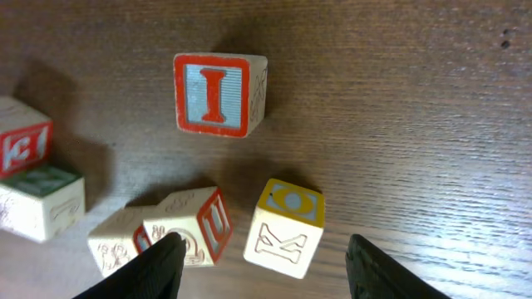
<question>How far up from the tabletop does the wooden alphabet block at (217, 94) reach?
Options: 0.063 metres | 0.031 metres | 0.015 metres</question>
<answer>0.031 metres</answer>
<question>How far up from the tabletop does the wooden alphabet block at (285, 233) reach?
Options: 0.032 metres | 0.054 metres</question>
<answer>0.032 metres</answer>
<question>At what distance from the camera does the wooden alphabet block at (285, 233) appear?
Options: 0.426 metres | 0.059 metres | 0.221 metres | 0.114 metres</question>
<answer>0.114 metres</answer>
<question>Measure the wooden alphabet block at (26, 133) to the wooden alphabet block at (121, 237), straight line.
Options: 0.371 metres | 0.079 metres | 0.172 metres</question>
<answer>0.079 metres</answer>
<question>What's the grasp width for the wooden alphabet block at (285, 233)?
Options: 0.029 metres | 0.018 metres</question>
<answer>0.029 metres</answer>
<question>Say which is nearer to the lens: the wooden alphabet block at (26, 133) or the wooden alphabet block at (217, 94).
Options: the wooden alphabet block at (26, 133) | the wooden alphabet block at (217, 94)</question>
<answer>the wooden alphabet block at (217, 94)</answer>
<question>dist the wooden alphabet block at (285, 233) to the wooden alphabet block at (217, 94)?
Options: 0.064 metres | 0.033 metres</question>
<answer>0.064 metres</answer>
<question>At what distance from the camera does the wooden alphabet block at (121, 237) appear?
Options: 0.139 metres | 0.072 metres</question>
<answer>0.139 metres</answer>
